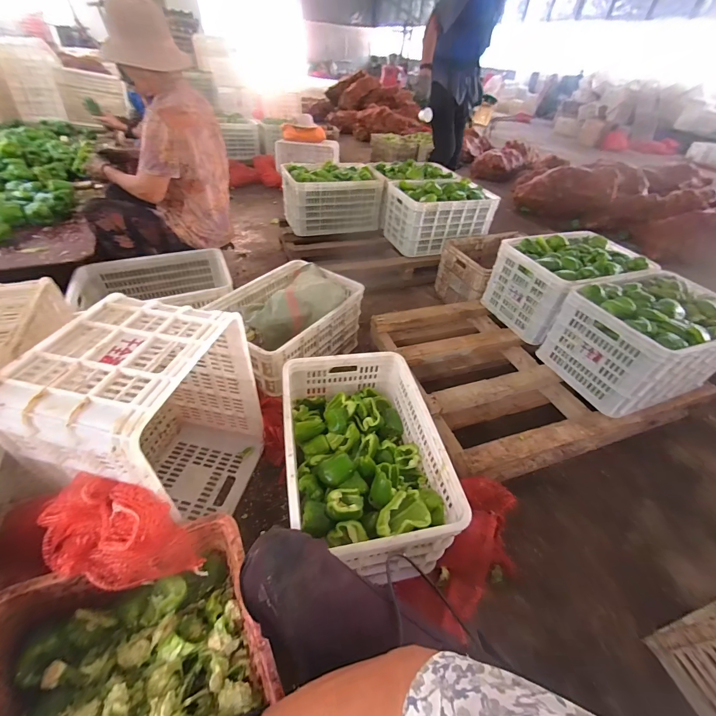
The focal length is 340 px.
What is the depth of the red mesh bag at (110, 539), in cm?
54.4
